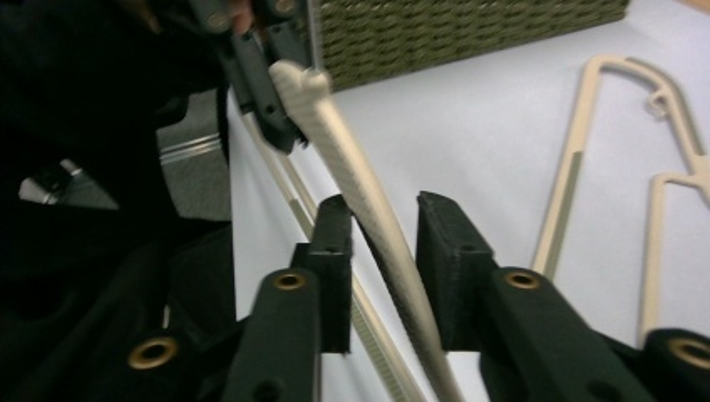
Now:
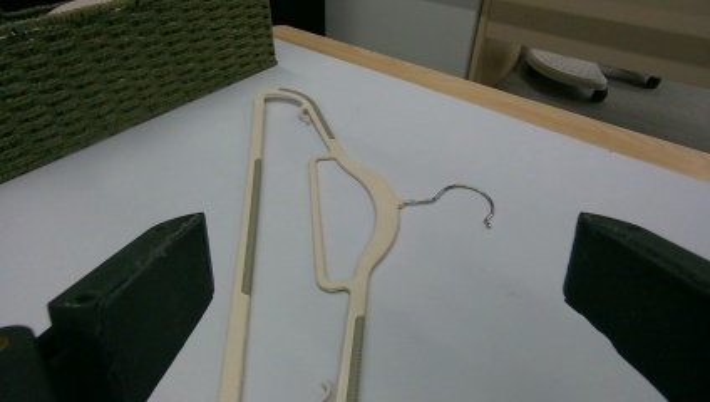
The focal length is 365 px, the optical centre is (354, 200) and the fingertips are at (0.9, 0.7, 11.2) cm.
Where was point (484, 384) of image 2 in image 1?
out of view
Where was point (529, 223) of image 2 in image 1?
out of view
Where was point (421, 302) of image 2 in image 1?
out of view
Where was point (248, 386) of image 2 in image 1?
out of view
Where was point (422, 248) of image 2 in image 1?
out of view
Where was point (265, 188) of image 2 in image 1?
[579, 195]
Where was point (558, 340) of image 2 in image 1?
out of view
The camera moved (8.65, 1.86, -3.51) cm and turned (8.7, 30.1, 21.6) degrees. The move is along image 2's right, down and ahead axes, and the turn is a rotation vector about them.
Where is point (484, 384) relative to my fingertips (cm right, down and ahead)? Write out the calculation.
In image 1: out of view, so can't triangulate
Estimated depth ≈ 20.3 cm
Right of the camera = (x − centre x) × depth ÷ focal length = (484 − 354) × 20.3 ÷ 365 = 7.2 cm
Down from the camera = (y − centre y) × depth ÷ focal length = (384 − 200) × 20.3 ÷ 365 = 10.2 cm
Offset = (right, down, depth) − fingertips = (7.2, 10.2, 20.3) − (0.9, 0.7, 11.2) = (6.3, 9.5, 9.1) cm
Would closing now pinch that exact spot? no
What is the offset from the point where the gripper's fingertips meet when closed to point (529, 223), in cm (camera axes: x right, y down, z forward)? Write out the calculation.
In image 1: out of view, so can't triangulate
Estimated depth ≈ 29.1 cm
Right of the camera ≈ 14.1 cm
Down from the camera ≈ 1.8 cm
Offset = (right, down, depth) − fingertips = (14.1, 1.8, 29.1) − (0.9, 0.7, 11.2) = (13.2, 1.1, 17.9) cm
Would closing now pinch that exact spot? no
